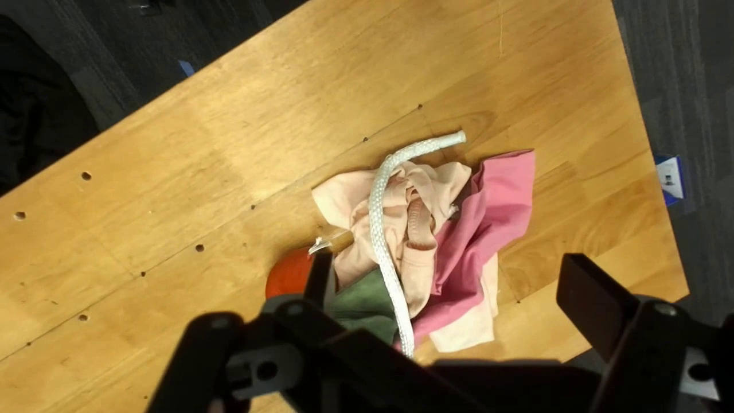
(1) Estimate depth: pixel (35, 40). Tell me briefly.
Solution: The camera is separated from pixel (35, 40) by 1113 millimetres.
(2) Tell me how far it is between pixel (668, 106) and pixel (529, 32). Use a full sentence.
Solution: Taking depth into account, pixel (668, 106) and pixel (529, 32) are 1388 millimetres apart.
(3) Depth of pixel (668, 106) from the viewer? Tell me briefly.
Solution: The depth at pixel (668, 106) is 1489 millimetres.
